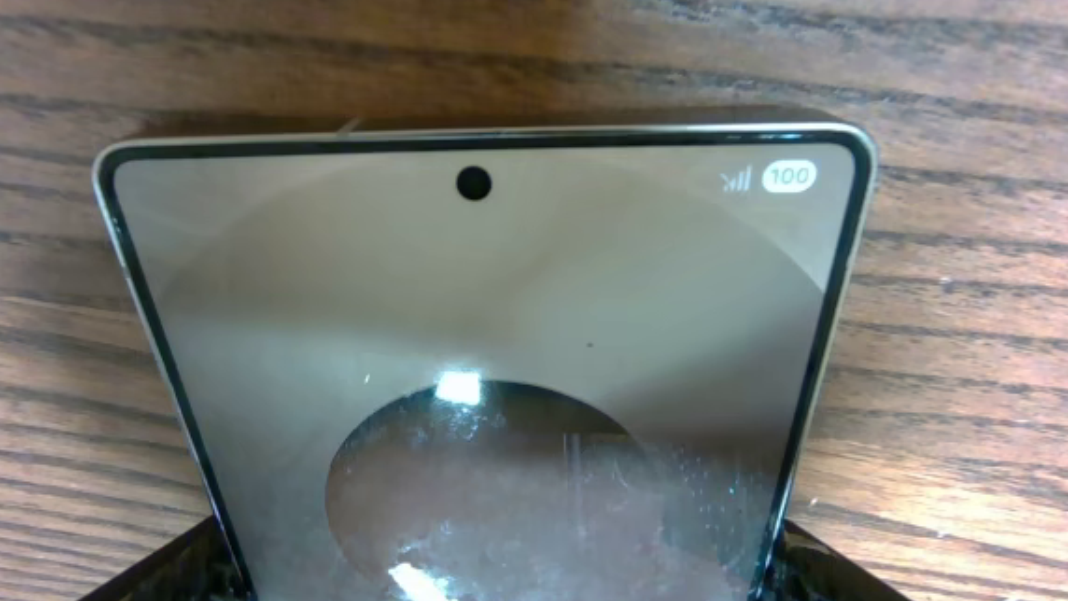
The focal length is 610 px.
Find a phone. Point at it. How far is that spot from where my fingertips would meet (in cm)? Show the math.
Where the fingertips would meet: at (503, 546), depth ≈ 9.5 cm
Phone: at (490, 321), depth ≈ 7.4 cm
Ahead = object depth − fingertip depth = 7.4 − 9.5 = -2.1 cm
Right of the fingertips ≈ -0.1 cm
Down from the fingertips ≈ -3.5 cm
Distance = √(ahead² + right² + down²) = √((-2.1)² + (-0.1)² + (-3.5)²) = 4.1 cm
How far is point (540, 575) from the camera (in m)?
0.094
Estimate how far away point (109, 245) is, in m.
0.073
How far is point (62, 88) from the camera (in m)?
0.064
